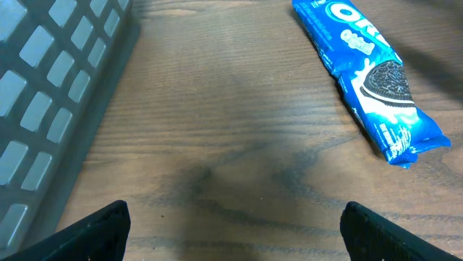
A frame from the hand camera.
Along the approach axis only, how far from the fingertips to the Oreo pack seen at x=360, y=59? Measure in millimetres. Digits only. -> 133
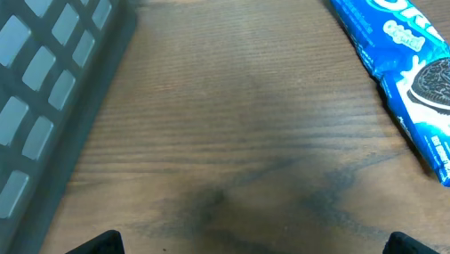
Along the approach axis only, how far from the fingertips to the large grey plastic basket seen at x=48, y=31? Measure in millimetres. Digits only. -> 110
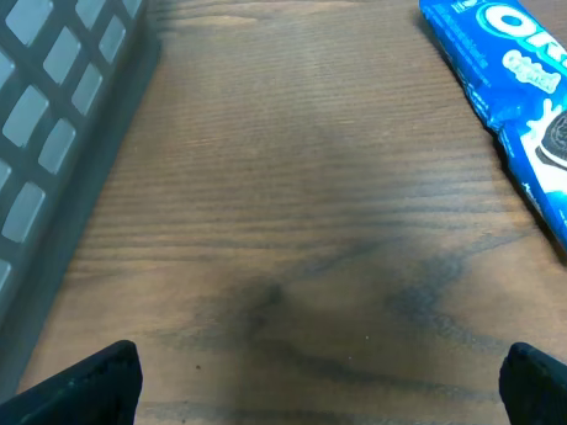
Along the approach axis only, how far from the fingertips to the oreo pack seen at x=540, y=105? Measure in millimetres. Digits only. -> 129
